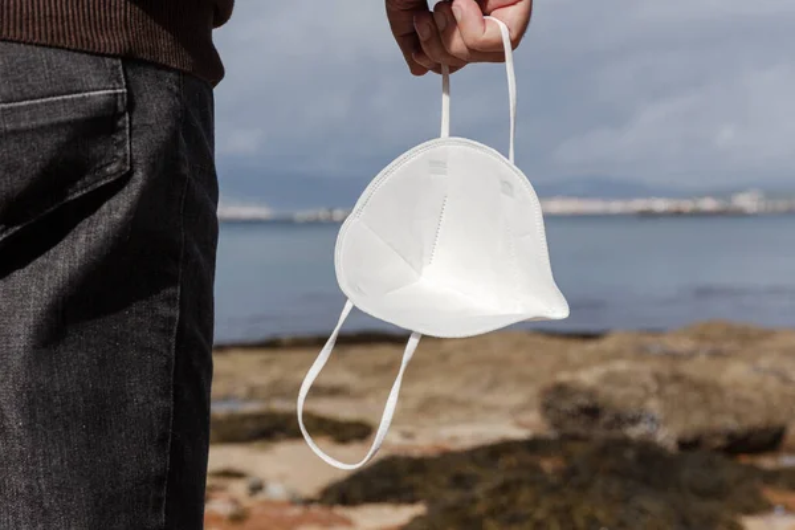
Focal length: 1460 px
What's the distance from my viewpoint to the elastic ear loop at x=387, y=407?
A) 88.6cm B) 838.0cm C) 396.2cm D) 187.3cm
A)

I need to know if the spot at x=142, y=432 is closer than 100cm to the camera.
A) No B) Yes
B)

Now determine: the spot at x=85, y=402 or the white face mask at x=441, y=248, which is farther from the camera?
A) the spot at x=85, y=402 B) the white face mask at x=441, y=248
B)

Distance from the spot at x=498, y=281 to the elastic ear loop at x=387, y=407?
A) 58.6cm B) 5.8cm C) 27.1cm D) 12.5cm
D)

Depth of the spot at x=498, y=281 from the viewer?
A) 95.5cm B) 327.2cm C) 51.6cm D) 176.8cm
A)

